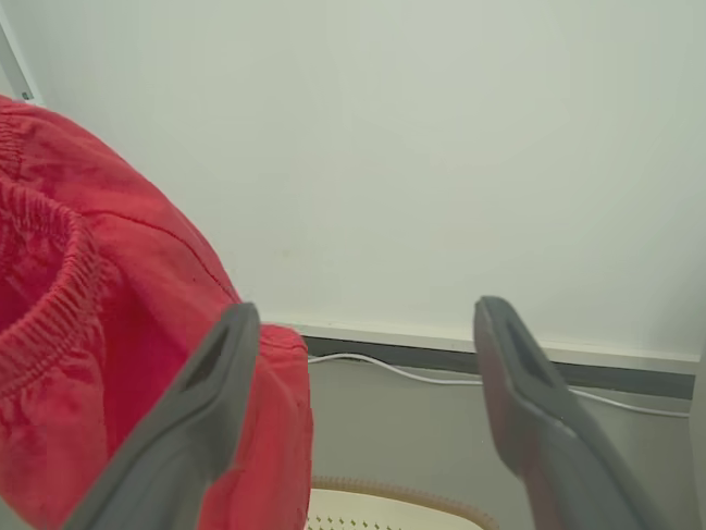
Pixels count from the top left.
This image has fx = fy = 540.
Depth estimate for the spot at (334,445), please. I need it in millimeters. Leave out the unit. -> 802
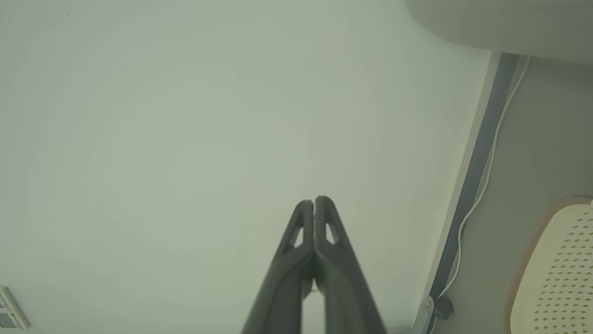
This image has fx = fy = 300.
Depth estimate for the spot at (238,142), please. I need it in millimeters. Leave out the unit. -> 679
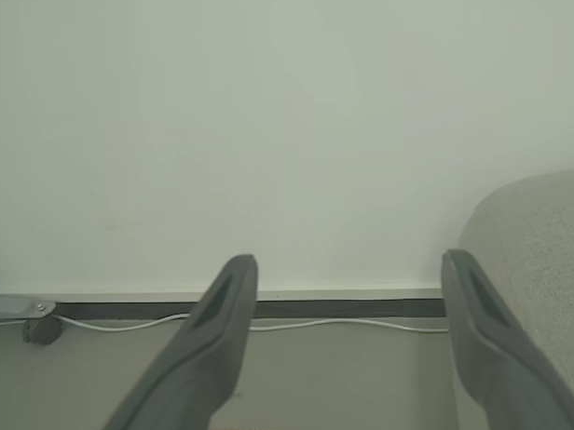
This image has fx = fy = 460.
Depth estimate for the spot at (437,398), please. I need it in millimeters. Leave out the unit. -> 653
